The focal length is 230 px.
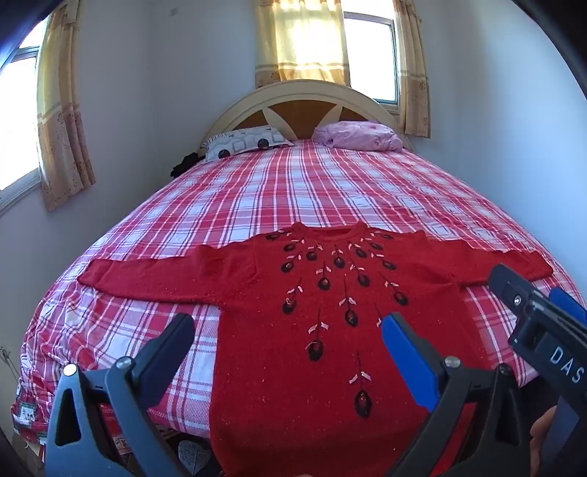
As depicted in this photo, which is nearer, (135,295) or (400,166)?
(135,295)

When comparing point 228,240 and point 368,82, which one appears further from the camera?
point 368,82

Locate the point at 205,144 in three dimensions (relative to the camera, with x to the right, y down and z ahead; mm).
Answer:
(-618, -801, 1488)

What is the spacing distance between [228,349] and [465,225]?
2.152 feet

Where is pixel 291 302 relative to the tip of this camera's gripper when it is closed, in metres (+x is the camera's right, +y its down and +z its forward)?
(0.006, 0.040, 0.192)

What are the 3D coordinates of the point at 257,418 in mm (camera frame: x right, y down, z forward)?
(-31, 176, 186)

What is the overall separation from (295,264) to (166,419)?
1.057 ft

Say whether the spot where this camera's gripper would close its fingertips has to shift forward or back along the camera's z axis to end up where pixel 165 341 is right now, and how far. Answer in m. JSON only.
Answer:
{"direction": "back", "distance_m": 0.052}

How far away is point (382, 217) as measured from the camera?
0.54 m

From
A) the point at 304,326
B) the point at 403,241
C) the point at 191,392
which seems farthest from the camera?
the point at 403,241

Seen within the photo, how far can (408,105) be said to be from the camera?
1403 millimetres

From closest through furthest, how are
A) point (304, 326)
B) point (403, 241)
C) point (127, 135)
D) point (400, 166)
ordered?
point (304, 326) < point (403, 241) < point (400, 166) < point (127, 135)

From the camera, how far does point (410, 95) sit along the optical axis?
135.0cm

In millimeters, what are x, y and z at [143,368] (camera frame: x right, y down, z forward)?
(-52, 42, 61)

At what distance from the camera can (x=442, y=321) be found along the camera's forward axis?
0.812ft

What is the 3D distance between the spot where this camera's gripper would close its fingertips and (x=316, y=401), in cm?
14.9

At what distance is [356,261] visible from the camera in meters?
0.39

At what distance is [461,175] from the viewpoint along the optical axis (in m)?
1.68

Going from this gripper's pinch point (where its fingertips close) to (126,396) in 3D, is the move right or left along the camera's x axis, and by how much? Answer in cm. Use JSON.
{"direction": "left", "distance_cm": 4.9}

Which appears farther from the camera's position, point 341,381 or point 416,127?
point 416,127

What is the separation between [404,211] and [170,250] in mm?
613

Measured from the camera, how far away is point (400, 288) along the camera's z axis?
0.31m

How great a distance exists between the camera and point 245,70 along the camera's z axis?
4.737ft

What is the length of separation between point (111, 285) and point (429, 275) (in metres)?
0.61

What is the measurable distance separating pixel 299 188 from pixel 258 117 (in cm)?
130.9

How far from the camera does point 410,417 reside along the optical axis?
166 mm

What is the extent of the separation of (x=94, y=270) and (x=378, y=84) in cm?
227.5
